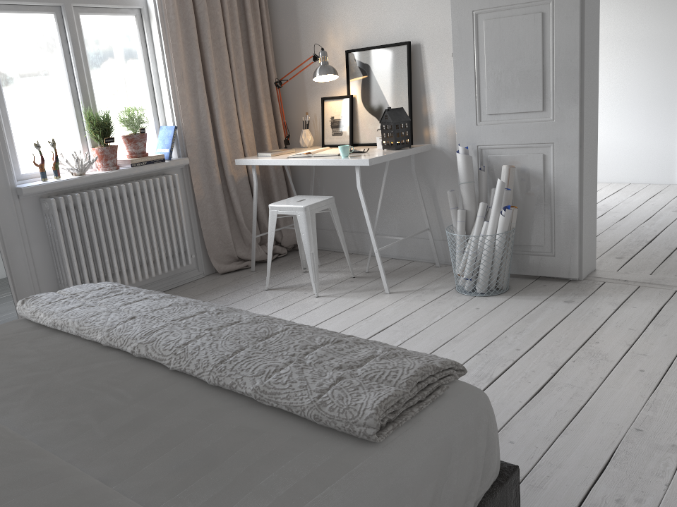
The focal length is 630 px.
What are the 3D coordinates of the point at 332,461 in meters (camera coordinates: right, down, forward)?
(-0.01, 0.36, 1.09)

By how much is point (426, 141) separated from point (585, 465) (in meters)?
2.43

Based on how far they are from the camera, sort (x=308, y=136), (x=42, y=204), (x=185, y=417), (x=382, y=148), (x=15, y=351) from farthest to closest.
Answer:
(x=308, y=136) → (x=382, y=148) → (x=42, y=204) → (x=15, y=351) → (x=185, y=417)

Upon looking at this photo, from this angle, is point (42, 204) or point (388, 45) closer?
point (42, 204)

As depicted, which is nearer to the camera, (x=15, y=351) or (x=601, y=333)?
(x=15, y=351)

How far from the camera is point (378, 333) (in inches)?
119

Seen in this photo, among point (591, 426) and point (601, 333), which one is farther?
point (601, 333)

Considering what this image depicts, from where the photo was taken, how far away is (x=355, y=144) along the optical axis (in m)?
4.15

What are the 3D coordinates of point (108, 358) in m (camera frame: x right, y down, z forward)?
(-0.58, 0.27, 1.57)

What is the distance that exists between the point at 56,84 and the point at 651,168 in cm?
515

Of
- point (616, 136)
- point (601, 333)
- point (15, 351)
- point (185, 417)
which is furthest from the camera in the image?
point (616, 136)

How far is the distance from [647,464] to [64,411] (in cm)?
162

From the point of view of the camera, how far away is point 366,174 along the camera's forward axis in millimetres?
4274

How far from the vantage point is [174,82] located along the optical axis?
3971 mm

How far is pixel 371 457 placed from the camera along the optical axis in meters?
1.10

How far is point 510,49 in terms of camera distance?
10.9 ft

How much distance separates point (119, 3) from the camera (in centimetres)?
373

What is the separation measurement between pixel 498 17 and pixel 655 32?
10.3 ft

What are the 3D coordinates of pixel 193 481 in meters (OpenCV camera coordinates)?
(-0.25, 0.39, 1.06)

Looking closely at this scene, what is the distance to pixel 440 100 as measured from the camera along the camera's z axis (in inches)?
149

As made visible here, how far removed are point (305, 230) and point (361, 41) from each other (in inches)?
52.7

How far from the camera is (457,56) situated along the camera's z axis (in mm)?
3470

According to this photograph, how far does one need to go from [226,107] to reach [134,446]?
332cm
